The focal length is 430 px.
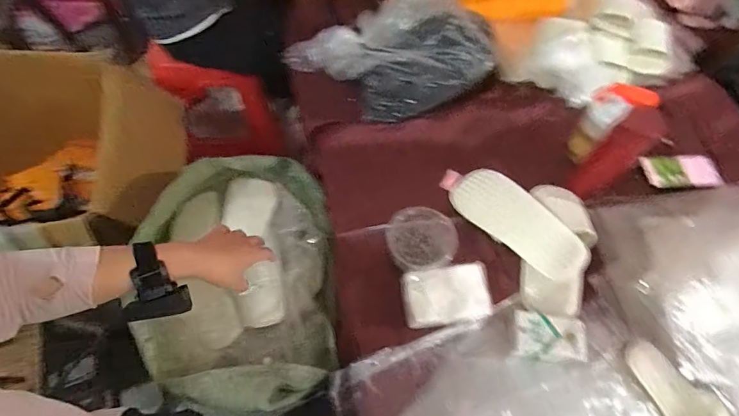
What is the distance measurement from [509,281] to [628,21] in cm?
70.8

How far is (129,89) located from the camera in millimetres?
1028

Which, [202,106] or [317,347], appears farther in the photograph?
[202,106]

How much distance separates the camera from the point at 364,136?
917 mm

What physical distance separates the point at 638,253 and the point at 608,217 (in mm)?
84

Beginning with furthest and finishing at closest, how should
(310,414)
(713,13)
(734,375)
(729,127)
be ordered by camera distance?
1. (713,13)
2. (310,414)
3. (729,127)
4. (734,375)

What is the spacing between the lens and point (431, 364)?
70.0cm

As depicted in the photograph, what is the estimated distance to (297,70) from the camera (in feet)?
3.147

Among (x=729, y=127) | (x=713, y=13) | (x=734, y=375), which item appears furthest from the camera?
(x=713, y=13)

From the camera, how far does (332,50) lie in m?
0.923

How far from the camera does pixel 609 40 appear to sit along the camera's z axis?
1.004m

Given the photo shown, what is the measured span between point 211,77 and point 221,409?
873 mm

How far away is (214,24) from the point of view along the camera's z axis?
1.052 metres

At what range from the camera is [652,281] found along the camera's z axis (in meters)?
0.709

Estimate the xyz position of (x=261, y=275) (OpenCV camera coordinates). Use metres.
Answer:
(-0.205, 0.128, 0.821)

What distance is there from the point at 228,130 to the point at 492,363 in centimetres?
130.1

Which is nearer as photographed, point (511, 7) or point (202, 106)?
point (511, 7)

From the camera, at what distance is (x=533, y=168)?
927 mm

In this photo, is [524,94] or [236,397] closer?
[236,397]

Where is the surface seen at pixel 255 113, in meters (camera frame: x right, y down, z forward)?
(-0.424, -0.350, 1.606)

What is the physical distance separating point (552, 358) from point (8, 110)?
1281mm

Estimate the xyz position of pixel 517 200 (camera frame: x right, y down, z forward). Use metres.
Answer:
(0.269, -0.013, 0.786)

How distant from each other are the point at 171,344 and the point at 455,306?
17.49 inches
